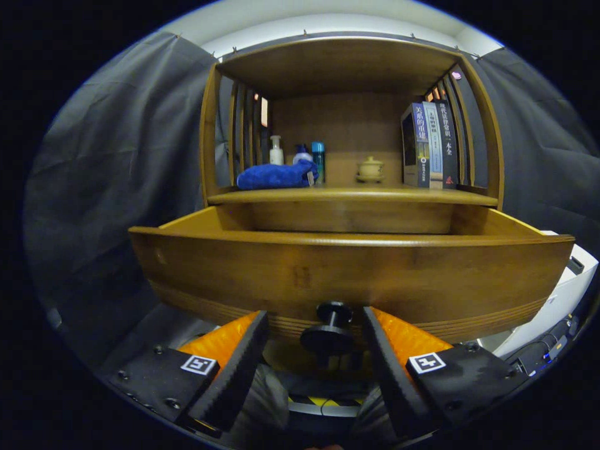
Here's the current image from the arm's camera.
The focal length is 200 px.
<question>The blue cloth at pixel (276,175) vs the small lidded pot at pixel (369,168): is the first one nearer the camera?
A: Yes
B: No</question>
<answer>A</answer>
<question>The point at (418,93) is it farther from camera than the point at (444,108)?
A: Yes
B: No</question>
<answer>A</answer>
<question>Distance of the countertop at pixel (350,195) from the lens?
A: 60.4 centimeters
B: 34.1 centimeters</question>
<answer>B</answer>
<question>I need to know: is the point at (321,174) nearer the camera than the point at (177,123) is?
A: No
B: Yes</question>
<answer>B</answer>
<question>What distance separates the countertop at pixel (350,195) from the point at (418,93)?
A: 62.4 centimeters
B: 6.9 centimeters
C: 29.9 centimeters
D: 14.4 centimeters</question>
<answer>A</answer>
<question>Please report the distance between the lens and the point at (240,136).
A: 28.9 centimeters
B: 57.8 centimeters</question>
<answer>B</answer>
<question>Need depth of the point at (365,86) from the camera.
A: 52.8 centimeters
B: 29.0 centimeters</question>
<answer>A</answer>
